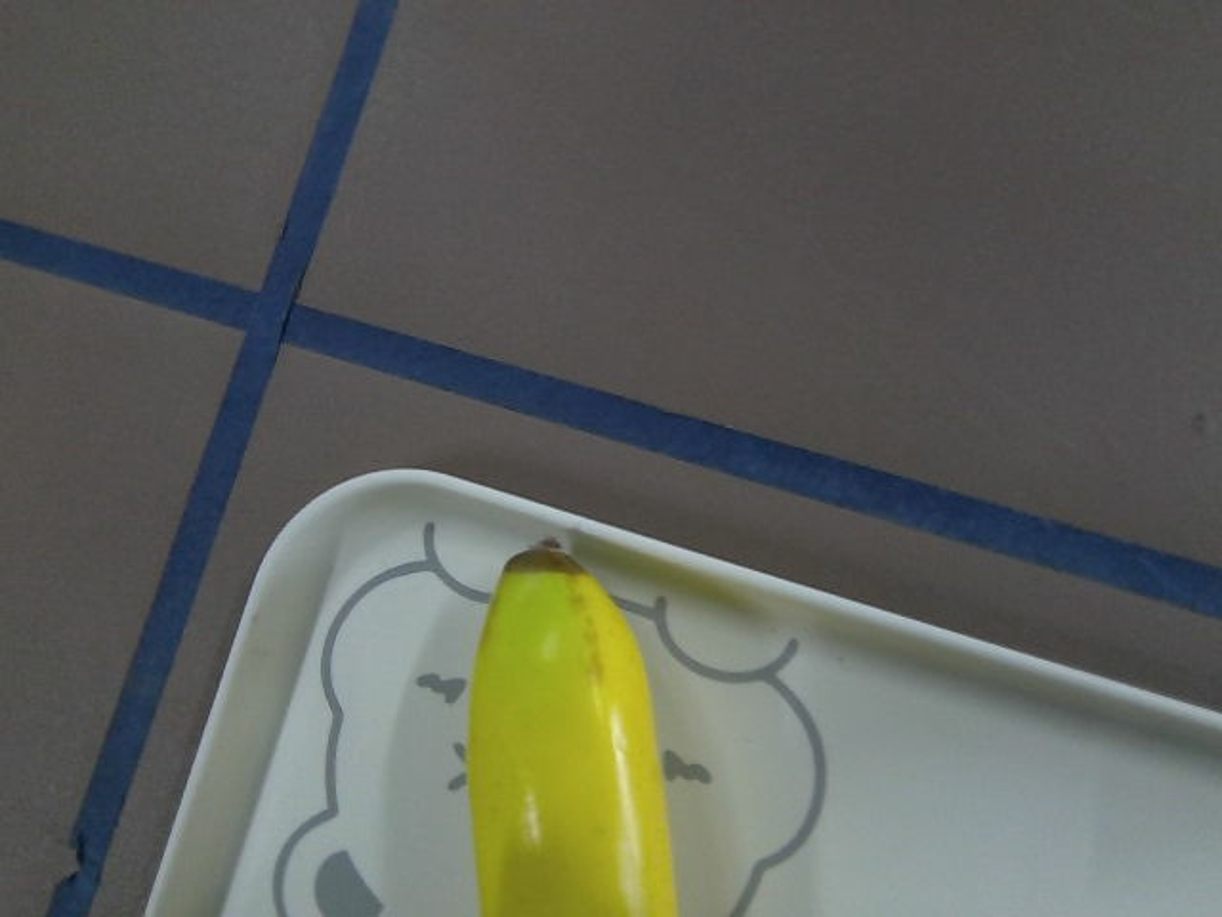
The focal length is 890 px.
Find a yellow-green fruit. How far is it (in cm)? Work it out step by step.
Position in the image: (569, 826)
Opposite edges: (468, 744), (654, 726)
Size in the image = sqrt((654 - 468)^2 + (744 - 726)^2) = 187 px
Physical size ≈ 3.5 cm
Depth = focal length * physical size / size in the image = 890 * 3.5 / 187 = 16.7 cm
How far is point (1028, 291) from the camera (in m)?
0.189
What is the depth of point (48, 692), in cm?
21.1
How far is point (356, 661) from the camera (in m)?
0.199
